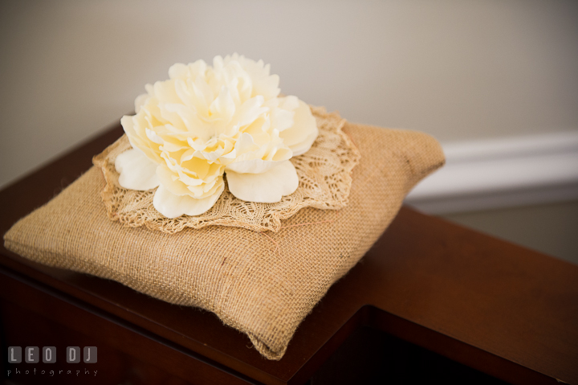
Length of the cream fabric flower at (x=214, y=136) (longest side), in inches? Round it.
About 5 in.

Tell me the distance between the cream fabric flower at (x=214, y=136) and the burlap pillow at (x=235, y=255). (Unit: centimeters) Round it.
About 7 cm.

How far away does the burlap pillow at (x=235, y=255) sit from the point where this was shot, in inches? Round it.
About 15 in.

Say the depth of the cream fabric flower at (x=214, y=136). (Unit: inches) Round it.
About 16 in.

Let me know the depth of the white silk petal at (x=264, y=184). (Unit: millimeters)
About 402 mm.

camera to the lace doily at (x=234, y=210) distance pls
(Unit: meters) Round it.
About 0.40 m.

